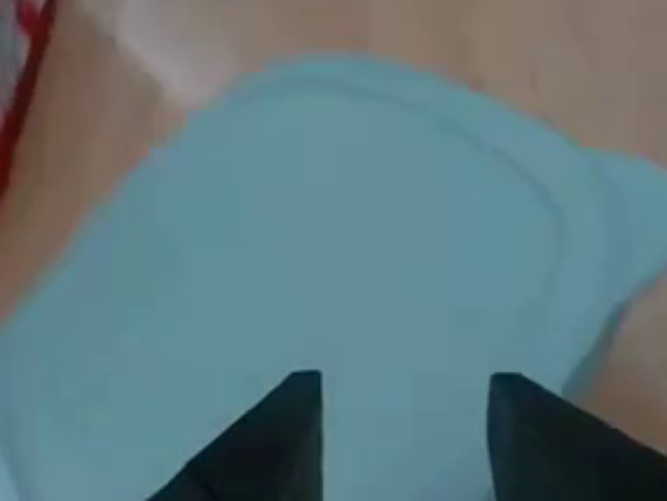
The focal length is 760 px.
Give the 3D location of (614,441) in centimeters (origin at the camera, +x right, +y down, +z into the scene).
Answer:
(3.1, 2.1, 8.2)

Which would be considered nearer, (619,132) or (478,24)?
(619,132)

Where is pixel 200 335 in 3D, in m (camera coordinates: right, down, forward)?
(-0.035, 0.022, 0.197)

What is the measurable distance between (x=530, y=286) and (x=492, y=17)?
0.200m

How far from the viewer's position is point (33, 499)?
0.182 meters

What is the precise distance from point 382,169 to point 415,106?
0.061 ft

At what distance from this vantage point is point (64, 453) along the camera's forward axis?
0.189 metres

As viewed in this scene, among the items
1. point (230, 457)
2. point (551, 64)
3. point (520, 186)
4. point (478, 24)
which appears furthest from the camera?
point (478, 24)

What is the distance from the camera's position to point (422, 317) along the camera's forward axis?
168mm

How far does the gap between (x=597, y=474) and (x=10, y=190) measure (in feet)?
1.424

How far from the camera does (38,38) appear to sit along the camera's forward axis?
51.9cm

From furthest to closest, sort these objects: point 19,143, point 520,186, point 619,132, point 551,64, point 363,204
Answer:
point 19,143, point 551,64, point 619,132, point 363,204, point 520,186

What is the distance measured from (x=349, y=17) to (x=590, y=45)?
0.424ft

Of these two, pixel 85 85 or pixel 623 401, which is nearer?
pixel 623 401

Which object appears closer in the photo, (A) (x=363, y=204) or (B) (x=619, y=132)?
(A) (x=363, y=204)

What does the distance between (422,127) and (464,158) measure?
0.055ft

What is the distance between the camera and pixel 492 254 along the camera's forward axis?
0.539 feet

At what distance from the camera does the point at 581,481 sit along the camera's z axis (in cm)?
7.4

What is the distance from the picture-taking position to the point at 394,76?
0.672ft

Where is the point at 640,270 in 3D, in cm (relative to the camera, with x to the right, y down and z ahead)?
(5.8, 0.4, 14.1)

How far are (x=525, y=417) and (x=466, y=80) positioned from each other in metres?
0.240

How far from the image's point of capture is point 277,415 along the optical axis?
0.291 feet

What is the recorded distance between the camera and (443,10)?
0.340m
